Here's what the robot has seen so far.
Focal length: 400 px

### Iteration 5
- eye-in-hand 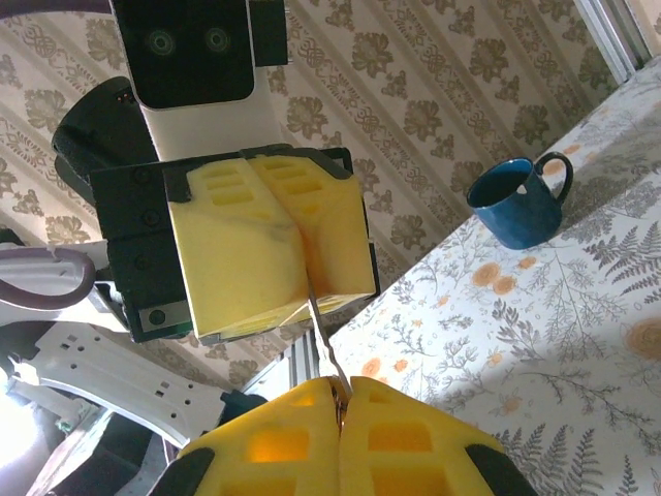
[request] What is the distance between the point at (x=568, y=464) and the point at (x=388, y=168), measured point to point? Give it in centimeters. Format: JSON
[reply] {"estimate_cm": 50.4}
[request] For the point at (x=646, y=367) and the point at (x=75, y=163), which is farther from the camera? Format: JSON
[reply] {"estimate": "point at (x=646, y=367)"}
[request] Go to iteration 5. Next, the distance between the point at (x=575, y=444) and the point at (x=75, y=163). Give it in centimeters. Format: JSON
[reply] {"estimate_cm": 39.3}
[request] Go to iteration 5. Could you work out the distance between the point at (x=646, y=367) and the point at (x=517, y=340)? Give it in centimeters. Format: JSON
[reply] {"estimate_cm": 11.7}

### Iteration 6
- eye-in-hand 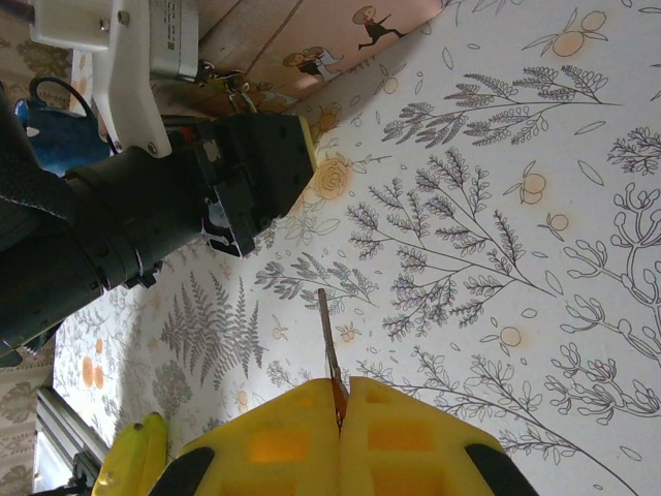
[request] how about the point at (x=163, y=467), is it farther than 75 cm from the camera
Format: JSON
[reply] {"estimate": false}
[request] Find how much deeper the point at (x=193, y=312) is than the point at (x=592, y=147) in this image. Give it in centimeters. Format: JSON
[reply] {"estimate_cm": 19.6}
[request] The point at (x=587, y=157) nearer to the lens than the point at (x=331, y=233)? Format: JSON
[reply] {"estimate": true}

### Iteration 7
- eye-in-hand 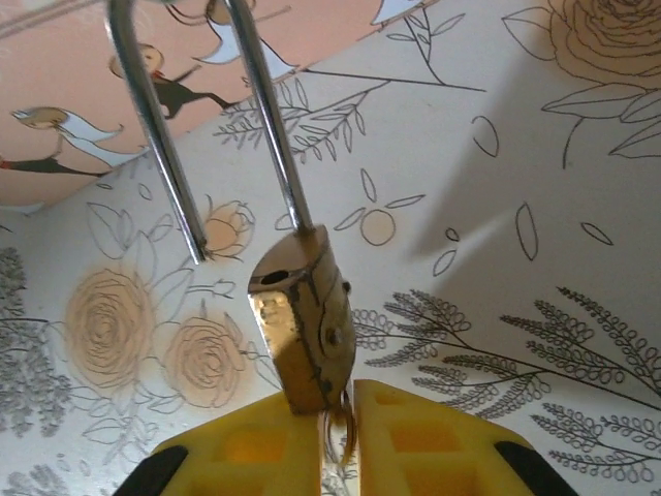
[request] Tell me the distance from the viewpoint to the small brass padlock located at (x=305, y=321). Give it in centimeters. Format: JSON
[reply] {"estimate_cm": 6.8}

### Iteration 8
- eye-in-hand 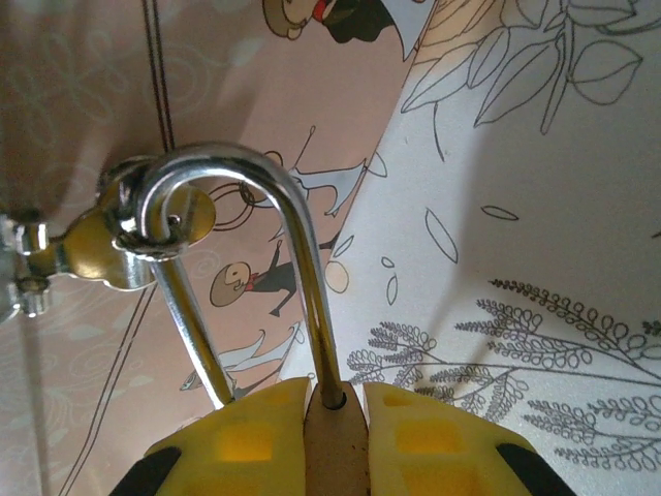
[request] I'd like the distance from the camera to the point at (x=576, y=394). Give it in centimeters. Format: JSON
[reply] {"estimate_cm": 7.4}
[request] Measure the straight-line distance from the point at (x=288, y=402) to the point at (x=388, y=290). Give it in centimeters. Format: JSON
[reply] {"estimate_cm": 3.7}
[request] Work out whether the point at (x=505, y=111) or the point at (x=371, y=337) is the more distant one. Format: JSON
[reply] {"estimate": "point at (x=371, y=337)"}

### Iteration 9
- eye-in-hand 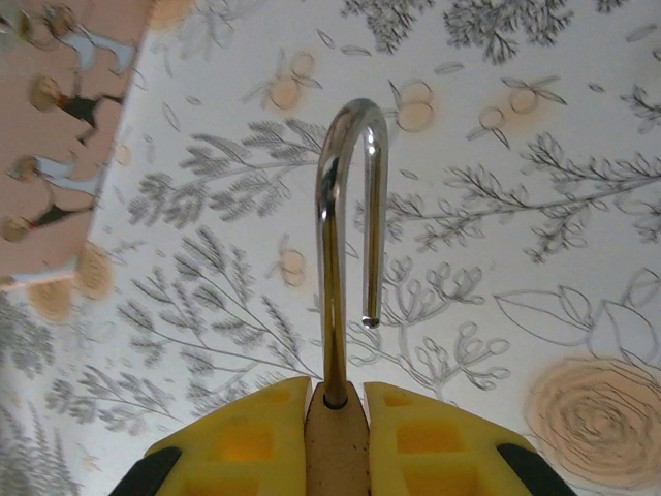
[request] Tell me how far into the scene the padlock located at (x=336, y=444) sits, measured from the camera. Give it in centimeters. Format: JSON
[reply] {"estimate_cm": 7.5}
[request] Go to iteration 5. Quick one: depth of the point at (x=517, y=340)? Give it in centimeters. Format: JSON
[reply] {"estimate_cm": 42.0}
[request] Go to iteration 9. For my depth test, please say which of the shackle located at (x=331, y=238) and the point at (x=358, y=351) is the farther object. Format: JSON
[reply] {"estimate": "point at (x=358, y=351)"}
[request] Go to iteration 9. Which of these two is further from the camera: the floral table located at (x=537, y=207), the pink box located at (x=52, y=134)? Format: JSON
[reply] {"estimate": "pink box"}
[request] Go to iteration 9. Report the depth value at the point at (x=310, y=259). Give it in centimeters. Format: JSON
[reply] {"estimate_cm": 14.7}
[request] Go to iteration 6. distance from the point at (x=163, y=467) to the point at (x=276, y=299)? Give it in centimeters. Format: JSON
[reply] {"estimate_cm": 23.0}
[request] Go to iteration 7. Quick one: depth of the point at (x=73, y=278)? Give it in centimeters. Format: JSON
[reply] {"estimate_cm": 14.2}
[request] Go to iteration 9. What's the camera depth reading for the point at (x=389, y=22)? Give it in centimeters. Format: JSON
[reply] {"estimate_cm": 12.3}
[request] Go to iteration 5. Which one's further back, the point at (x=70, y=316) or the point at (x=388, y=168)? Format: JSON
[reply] {"estimate": "point at (x=388, y=168)"}
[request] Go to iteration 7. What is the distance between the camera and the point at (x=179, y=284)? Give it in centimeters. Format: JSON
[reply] {"estimate_cm": 12.5}
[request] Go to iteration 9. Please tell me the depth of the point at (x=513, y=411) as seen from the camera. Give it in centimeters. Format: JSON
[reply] {"estimate_cm": 12.2}
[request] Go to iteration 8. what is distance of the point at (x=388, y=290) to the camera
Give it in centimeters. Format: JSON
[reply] {"estimate_cm": 10.1}
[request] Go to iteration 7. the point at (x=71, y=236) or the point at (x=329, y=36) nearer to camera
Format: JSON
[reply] {"estimate": "point at (x=329, y=36)"}
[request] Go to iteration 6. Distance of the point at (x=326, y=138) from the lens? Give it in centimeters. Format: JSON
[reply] {"estimate_cm": 26.1}
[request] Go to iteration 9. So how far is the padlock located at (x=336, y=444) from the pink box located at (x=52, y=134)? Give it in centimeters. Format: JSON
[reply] {"estimate_cm": 16.2}
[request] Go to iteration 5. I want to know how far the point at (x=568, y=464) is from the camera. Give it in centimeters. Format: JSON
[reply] {"estimate_cm": 30.6}
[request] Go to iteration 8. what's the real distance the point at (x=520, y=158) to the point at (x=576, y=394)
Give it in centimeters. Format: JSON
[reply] {"estimate_cm": 4.5}
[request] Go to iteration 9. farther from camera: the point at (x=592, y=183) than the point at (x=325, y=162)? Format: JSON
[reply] {"estimate": true}
